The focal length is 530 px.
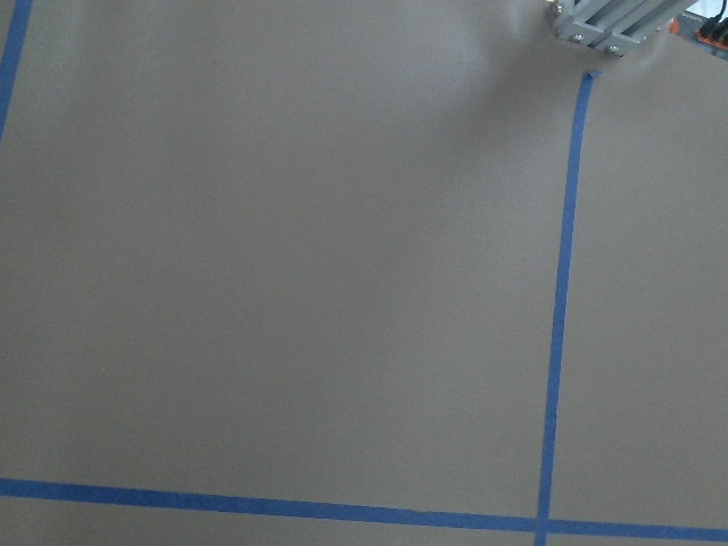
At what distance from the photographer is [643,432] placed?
410mm

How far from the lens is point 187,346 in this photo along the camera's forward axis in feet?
1.104

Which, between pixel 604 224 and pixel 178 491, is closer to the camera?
pixel 178 491

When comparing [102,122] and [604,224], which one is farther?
[604,224]

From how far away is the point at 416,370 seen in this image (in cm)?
37.1

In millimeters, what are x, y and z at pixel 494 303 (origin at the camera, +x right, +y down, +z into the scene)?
(95, 20, 389)

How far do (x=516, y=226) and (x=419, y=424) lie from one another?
16.3cm

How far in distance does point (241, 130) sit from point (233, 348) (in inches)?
5.73

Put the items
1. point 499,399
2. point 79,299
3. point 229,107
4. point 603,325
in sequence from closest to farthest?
point 79,299
point 229,107
point 499,399
point 603,325

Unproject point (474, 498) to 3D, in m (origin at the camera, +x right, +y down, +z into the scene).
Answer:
(0.078, 0.157, 0.373)

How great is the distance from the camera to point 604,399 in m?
0.404

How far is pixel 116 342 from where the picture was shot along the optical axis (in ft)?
1.072

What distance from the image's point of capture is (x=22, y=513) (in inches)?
12.09

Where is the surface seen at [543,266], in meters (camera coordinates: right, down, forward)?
(0.135, -0.007, 0.401)

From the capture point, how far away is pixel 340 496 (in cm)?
35.1

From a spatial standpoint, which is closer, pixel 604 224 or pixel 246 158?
pixel 246 158

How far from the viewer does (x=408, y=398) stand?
1.207ft

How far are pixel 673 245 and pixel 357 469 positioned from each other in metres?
0.309

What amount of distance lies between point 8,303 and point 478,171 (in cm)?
32.2

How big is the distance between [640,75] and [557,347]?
23.7 cm

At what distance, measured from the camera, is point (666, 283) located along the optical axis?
1.398ft

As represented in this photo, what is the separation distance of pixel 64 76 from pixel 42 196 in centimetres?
7.7

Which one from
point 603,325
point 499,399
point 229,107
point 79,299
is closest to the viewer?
point 79,299
